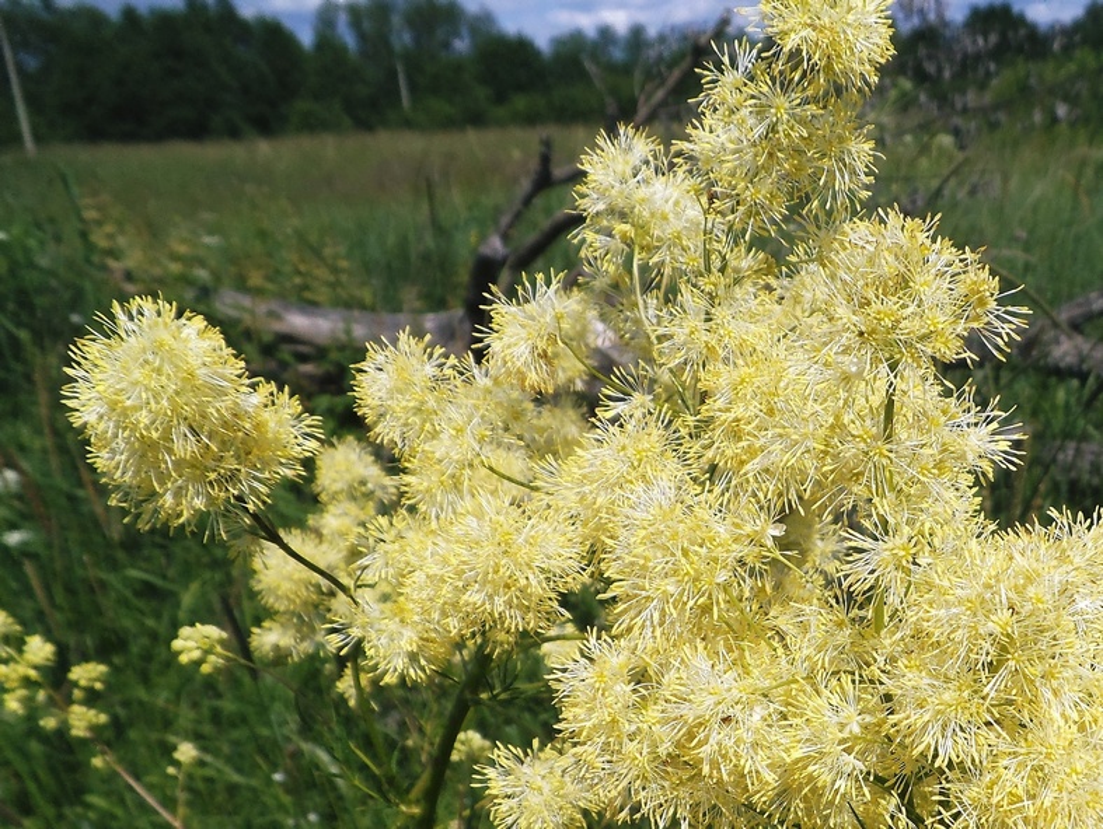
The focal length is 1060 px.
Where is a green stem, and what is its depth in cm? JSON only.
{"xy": [296, 555], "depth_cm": 21.0}
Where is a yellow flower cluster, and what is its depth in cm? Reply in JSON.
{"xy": [181, 418], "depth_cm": 20.0}
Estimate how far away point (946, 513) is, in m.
0.192
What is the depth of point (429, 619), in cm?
22.5
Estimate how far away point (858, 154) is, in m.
0.221
